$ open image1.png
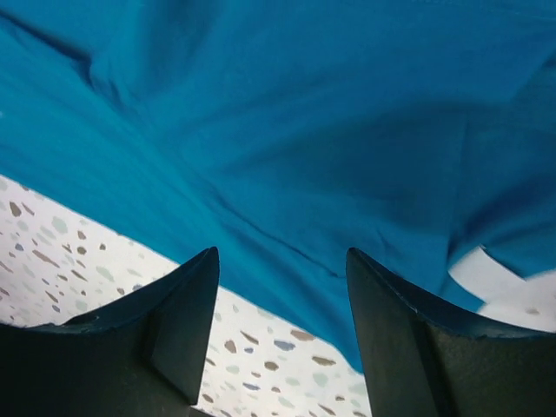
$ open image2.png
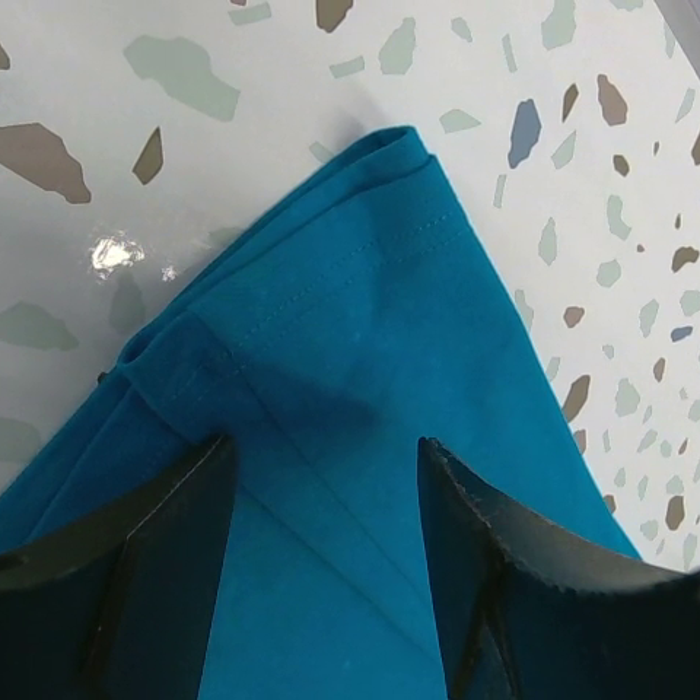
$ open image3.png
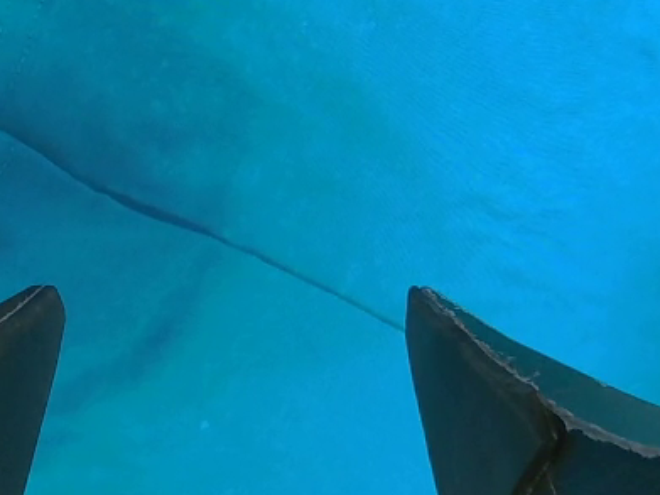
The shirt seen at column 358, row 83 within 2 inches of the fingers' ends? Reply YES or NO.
NO.
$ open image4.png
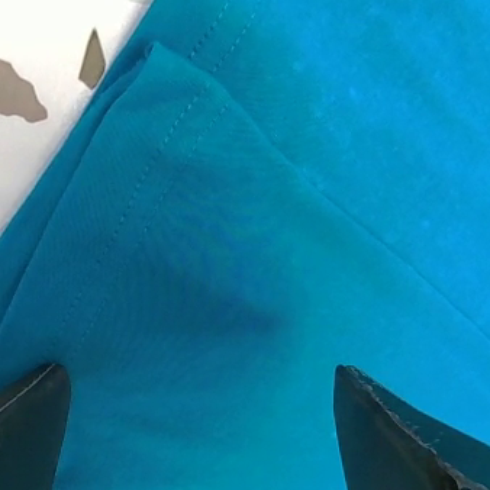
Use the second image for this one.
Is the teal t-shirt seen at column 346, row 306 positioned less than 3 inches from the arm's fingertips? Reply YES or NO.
YES.
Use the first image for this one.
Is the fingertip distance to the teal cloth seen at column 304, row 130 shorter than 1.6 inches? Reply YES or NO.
NO.
